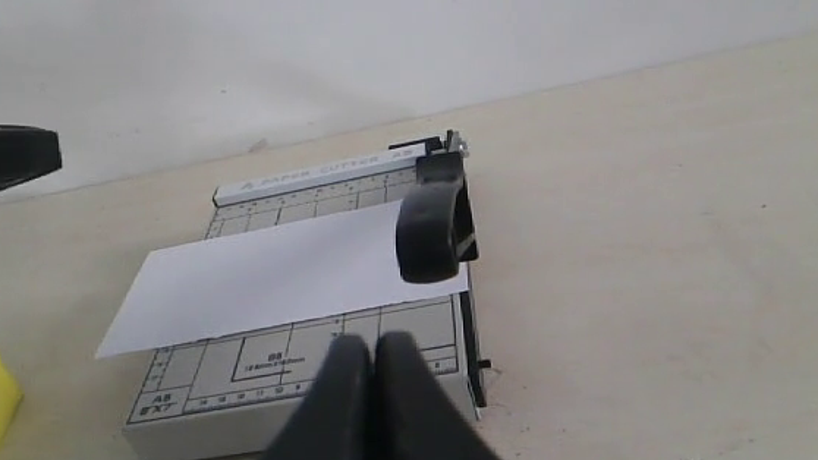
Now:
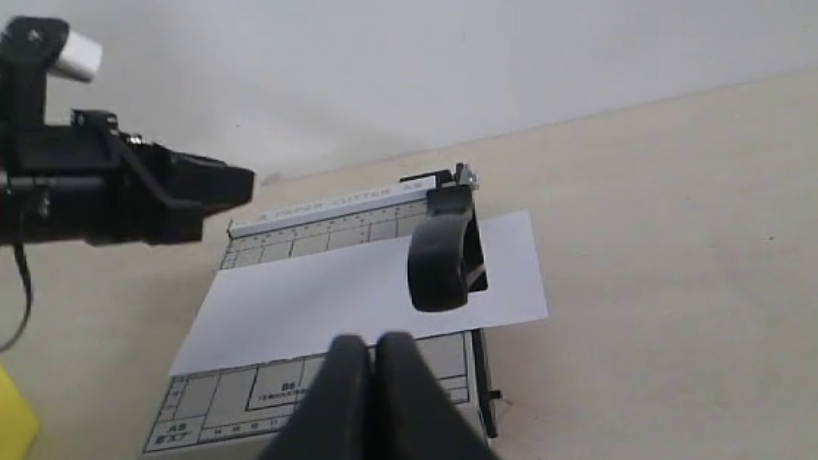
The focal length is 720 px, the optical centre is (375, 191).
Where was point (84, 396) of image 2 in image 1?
[67, 366]
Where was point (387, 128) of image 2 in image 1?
[376, 94]
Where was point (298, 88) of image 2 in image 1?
[284, 52]
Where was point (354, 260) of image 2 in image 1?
[341, 228]
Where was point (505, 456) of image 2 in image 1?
[493, 425]
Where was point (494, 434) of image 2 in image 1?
[483, 403]
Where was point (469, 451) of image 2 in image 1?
on the gripper
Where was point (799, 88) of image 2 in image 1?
[794, 54]
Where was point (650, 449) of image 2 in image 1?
[640, 417]
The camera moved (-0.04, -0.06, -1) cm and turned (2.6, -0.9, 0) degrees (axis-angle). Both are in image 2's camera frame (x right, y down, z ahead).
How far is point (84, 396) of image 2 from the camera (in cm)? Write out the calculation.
In image 1: (67, 366)
Lens distortion: small
With the camera's turn undone = (67, 366) rotated by (-2.6, 0.9, 0) degrees = (77, 400)
Shift in x = 77 − 84 = -7 px, too small to triangulate
Depth by eye ≈ 48.9 cm
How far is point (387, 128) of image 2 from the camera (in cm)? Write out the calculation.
In image 1: (376, 94)
Lens distortion: small
With the camera's turn undone = (376, 94) rotated by (-2.6, 0.9, 0) degrees = (387, 127)
Shift in y = 127 − 128 = -1 px, too small to triangulate
Depth by eye ≈ 66.2 cm
